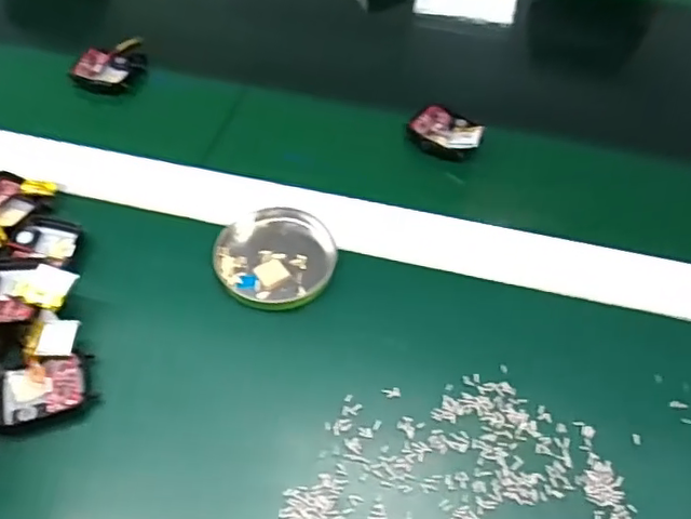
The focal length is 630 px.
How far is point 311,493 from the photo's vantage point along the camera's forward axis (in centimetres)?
28.3

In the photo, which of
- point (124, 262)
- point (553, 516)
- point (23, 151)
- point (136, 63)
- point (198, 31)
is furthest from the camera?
point (198, 31)

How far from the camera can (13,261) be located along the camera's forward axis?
1.123 ft

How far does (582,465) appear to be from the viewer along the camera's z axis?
0.293 meters

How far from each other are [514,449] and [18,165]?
0.335m

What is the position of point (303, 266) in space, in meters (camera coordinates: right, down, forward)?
(-0.024, 0.004, 0.358)

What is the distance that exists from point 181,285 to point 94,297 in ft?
0.151

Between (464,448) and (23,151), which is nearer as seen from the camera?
(464,448)

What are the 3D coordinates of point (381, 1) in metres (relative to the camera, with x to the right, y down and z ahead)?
(0.045, -0.319, 0.781)

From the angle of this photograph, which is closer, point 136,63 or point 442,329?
point 442,329

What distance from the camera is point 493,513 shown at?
0.280 meters

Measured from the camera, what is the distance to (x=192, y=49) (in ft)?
7.969

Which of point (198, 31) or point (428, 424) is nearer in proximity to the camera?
point (428, 424)

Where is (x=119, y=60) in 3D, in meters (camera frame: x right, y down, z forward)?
(-0.168, -0.148, 0.469)

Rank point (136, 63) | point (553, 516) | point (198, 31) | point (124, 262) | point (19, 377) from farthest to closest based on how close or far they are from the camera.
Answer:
point (198, 31)
point (136, 63)
point (124, 262)
point (19, 377)
point (553, 516)

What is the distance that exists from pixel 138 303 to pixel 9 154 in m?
0.148

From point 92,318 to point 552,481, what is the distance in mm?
243

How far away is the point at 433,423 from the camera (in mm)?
304

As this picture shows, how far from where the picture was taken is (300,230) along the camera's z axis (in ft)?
1.230

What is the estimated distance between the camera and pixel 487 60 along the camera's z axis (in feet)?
3.909

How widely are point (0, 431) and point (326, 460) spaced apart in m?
0.150

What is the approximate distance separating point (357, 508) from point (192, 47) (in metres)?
2.401

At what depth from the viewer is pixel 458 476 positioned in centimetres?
28.9
